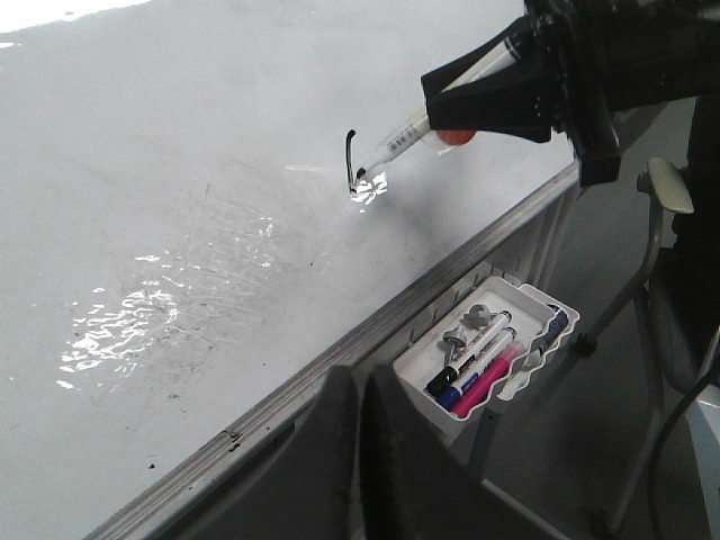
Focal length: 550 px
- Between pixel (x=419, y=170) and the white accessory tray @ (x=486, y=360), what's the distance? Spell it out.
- two hundred twenty-seven millimetres
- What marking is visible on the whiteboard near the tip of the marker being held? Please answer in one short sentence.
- There is a short, dark, curved stroke on the board.
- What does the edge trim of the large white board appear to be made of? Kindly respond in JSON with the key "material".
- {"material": "metal"}
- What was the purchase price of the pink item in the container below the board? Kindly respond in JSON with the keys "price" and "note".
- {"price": null, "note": "The purchase price cannot be determined from the photo."}
